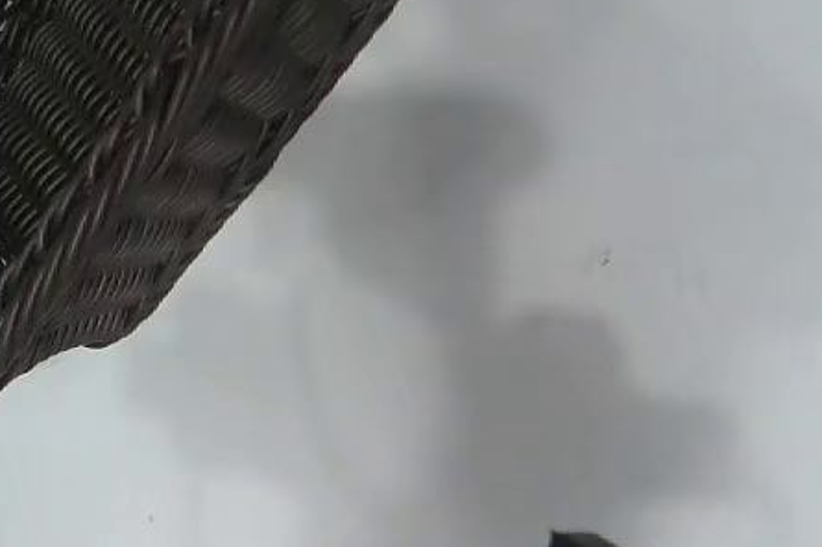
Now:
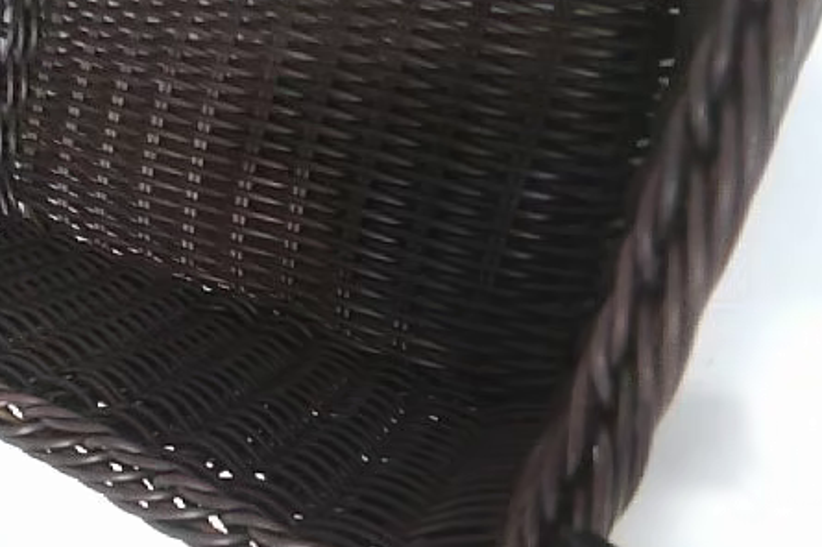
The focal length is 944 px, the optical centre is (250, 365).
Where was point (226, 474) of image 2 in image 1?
moved
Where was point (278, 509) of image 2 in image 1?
moved
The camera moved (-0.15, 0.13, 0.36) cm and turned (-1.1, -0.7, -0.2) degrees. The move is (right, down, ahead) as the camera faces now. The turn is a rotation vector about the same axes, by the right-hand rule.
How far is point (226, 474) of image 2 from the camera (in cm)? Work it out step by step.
Match in image 1: it moved, so can't triangulate
Depth ≈ 20.8 cm
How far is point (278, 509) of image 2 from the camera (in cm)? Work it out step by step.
Match in image 1: it moved, so can't triangulate
Depth ≈ 19.4 cm
